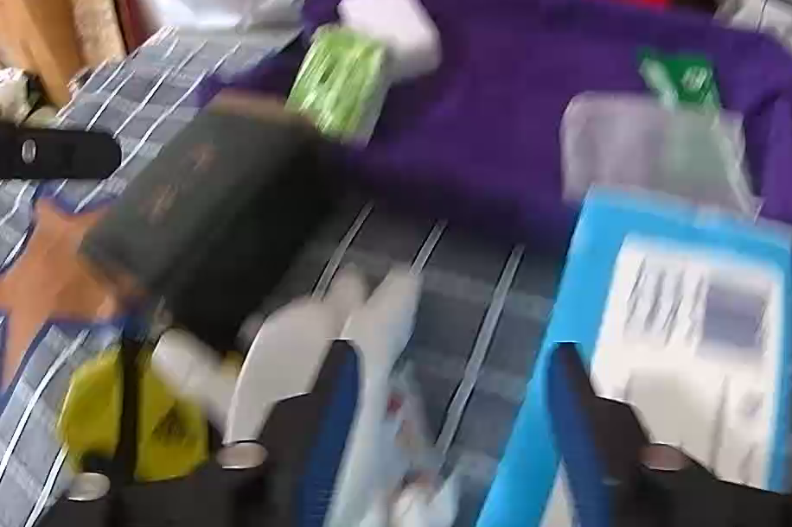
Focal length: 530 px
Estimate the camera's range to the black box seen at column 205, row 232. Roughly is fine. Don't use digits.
twenty-one centimetres
